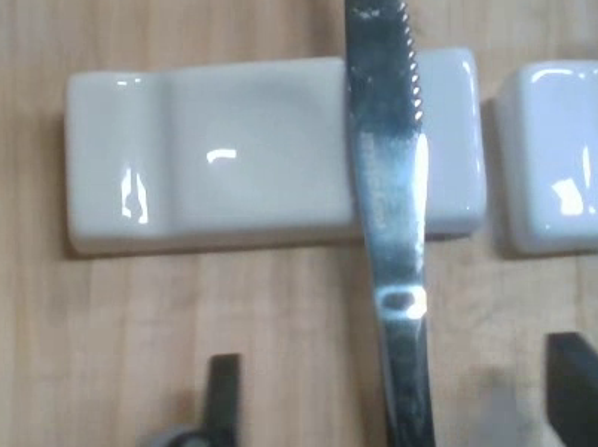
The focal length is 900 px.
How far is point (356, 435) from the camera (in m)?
0.216
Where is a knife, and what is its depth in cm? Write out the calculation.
Location: (384, 125)
Edge pixels: (357, 203), (425, 197)
Apparent size = √((425 − 357)² + (203 − 197)²) = 68 px
Real size ≈ 1.6 cm
Distance from the camera = focal length × real size ÷ apparent size = 900 × 1.6 ÷ 68 = 21.2 cm
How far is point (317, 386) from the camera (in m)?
0.220
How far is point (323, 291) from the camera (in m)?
0.226
